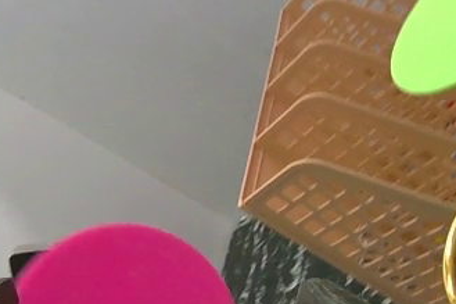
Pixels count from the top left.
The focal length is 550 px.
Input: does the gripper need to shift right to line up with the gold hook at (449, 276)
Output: yes
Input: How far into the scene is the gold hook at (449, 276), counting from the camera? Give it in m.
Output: 0.156
